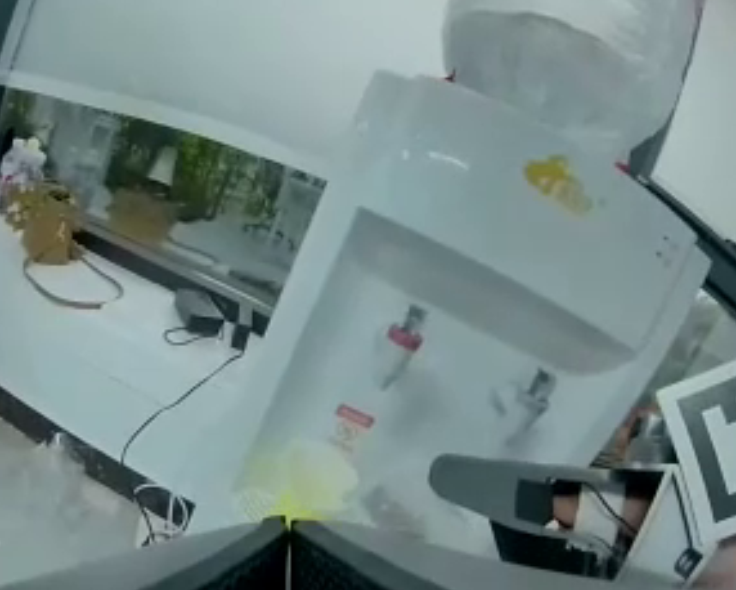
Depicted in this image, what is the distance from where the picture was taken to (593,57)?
300 millimetres

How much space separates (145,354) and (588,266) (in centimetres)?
66.3

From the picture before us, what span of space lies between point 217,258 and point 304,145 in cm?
38.2

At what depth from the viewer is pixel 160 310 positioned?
30.03 inches

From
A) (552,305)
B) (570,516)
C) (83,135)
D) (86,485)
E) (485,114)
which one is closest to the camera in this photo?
(570,516)

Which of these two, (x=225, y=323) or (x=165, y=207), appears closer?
(x=225, y=323)

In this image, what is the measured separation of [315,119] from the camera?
0.869 meters

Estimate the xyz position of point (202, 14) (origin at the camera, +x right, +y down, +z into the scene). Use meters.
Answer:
(-0.375, -0.715, 0.813)

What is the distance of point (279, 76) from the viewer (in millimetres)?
848

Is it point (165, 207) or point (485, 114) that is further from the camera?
point (165, 207)

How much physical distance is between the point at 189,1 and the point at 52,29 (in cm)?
46.3

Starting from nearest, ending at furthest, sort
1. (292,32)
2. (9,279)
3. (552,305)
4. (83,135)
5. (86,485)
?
(552,305) → (9,279) → (86,485) → (292,32) → (83,135)

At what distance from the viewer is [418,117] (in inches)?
10.35

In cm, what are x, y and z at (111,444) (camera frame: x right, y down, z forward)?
(-52.1, 30.6, 65.1)

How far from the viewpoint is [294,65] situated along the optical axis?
2.763ft

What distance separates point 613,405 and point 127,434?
0.786m

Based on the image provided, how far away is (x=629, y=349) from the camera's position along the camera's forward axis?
29.2 centimetres

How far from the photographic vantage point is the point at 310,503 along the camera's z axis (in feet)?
1.006

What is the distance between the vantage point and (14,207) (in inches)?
30.29

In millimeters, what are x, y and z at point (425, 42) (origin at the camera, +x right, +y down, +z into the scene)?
(147, -566, 826)

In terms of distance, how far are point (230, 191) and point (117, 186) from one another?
0.357 m

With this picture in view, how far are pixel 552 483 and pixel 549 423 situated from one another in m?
0.159

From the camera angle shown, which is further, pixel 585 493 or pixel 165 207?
pixel 165 207
